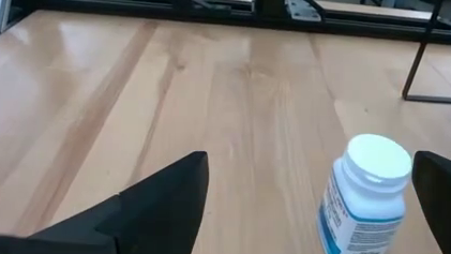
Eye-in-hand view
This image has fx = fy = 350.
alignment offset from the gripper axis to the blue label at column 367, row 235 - 1.7 inches to the right / 3.5 inches down
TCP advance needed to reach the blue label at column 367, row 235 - 2.7 inches
